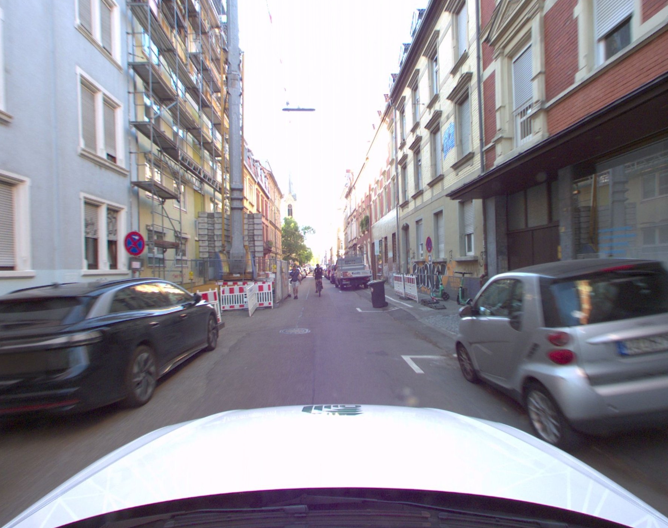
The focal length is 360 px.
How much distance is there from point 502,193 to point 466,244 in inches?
125

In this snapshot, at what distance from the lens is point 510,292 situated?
384cm

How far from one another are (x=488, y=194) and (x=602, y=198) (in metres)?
3.34

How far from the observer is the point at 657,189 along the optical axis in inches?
250

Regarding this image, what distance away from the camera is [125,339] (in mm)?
3965

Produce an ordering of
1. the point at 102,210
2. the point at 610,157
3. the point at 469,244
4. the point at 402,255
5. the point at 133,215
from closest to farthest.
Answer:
the point at 610,157
the point at 102,210
the point at 133,215
the point at 469,244
the point at 402,255

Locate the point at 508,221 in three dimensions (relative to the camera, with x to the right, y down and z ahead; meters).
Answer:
(5.23, -1.24, 10.96)

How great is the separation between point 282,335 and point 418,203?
1311 cm

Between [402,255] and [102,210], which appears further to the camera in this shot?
[402,255]

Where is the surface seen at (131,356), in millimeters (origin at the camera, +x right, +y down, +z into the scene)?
(-2359, 1068, 4165)

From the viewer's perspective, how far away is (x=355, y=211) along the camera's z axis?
48879 millimetres

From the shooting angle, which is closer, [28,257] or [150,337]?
[150,337]

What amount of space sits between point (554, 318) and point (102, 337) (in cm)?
431

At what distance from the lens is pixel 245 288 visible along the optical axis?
47.5ft

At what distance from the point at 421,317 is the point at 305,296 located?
32.1 ft

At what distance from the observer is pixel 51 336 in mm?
3458

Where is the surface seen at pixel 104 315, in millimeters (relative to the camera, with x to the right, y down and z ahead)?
(-2531, 561, 3943)

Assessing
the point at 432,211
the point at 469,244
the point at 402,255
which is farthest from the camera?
the point at 402,255

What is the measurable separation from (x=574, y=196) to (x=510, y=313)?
5516mm

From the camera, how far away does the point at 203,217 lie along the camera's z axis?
704 inches

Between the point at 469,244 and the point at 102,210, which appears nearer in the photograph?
the point at 102,210

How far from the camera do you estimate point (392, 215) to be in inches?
1008

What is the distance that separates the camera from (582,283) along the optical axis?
3182 mm
